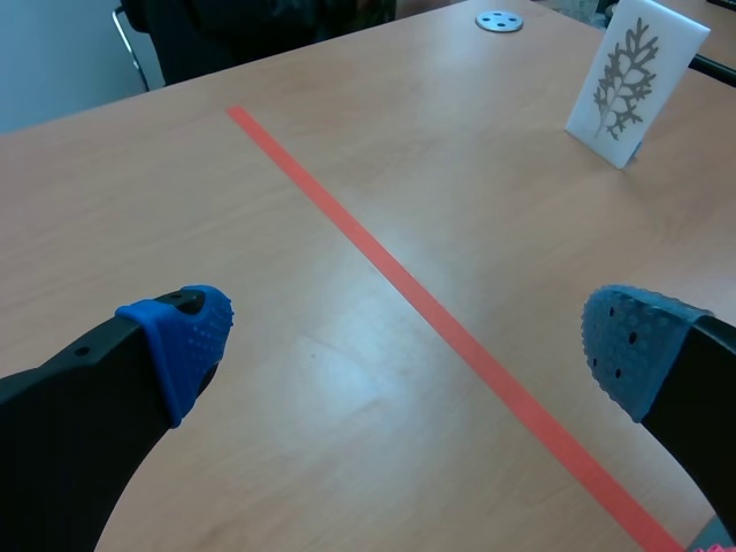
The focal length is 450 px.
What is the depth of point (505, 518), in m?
0.27
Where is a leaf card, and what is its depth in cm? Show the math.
Location: (633, 83)
Opposite edges: (595, 55), (667, 100)
Size in pixels = sqrt((667 - 595)^2 + (100 - 55)^2) = 85 px
True size: about 8.9 cm
Distance = focal length * true size / size in pixels = 450 * 8.9 / 85 = 47.1 cm
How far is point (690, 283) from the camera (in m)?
0.40
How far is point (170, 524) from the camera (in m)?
0.27
